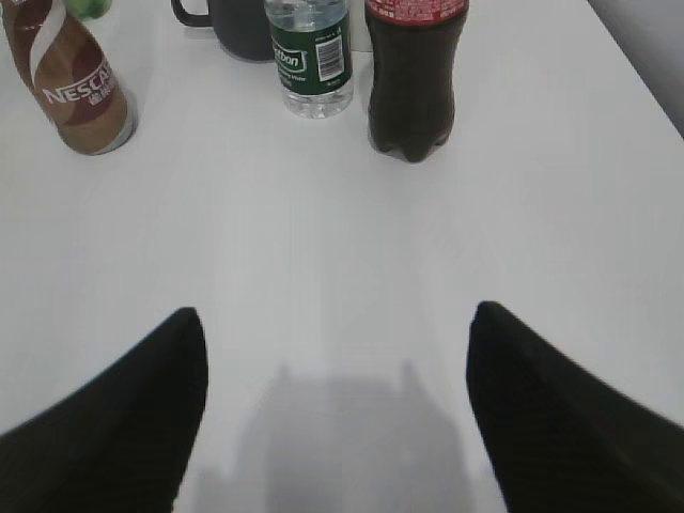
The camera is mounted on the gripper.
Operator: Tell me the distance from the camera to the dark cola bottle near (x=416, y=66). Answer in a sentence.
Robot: In this image, the depth of the dark cola bottle near (x=416, y=66) is roughly 29.6 centimeters.
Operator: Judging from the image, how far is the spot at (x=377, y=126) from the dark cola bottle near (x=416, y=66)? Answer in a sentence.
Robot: Going straight from the spot at (x=377, y=126) to the dark cola bottle near (x=416, y=66) covers 5.8 centimeters.
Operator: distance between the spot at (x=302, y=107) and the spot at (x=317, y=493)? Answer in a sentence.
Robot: The 3D distance between the spot at (x=302, y=107) and the spot at (x=317, y=493) comes to 25.5 centimeters.
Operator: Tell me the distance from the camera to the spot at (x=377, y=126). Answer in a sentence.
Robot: The camera is separated from the spot at (x=377, y=126) by 34.5 centimeters.
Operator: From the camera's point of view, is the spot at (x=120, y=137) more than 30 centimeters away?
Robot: Yes.
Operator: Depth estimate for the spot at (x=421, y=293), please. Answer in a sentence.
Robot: The depth of the spot at (x=421, y=293) is 29.6 centimeters.
